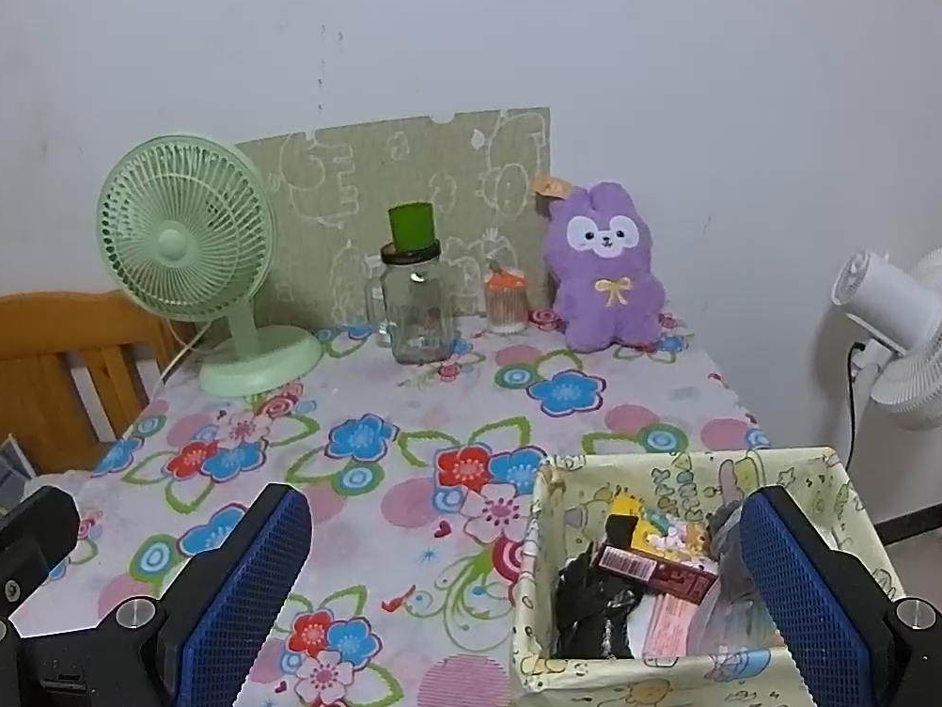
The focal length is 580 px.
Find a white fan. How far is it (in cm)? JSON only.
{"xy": [938, 322], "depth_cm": 66.2}
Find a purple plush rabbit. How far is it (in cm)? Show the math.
Pixel: (599, 246)
Edge pixels: (556, 278), (651, 259)
Apparent size = √((651 − 556)² + (278 − 259)²) = 97 px
Physical size ≈ 12.2 cm
Distance = focal length × physical size / apparent size = 580 × 12.2 / 97 = 72.9 cm
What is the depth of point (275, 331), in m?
0.762
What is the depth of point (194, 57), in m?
0.644
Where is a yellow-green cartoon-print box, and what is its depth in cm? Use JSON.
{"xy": [687, 700], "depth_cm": 22.6}
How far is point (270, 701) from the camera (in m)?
0.289
